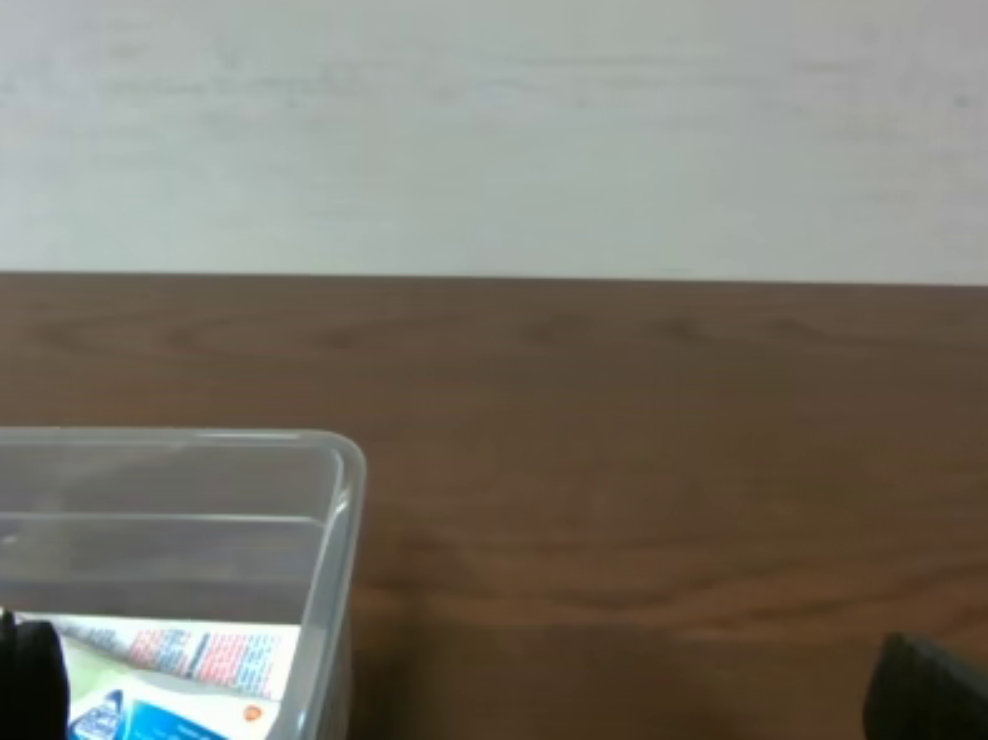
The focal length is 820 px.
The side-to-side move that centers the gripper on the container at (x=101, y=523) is 130 mm left.
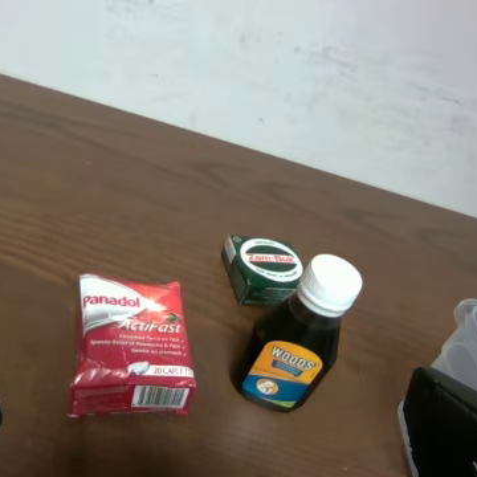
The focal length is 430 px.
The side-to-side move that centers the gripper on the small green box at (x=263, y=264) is 60 mm right.
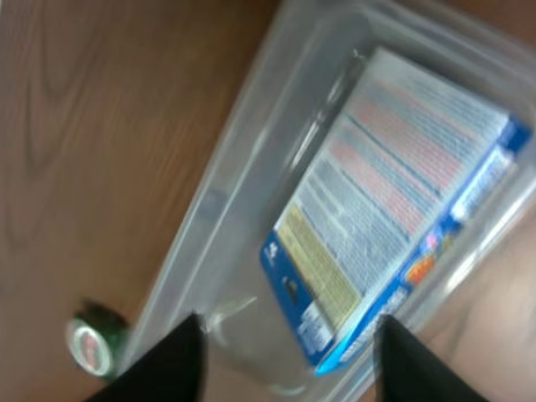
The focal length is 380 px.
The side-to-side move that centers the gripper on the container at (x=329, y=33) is 26 mm right.
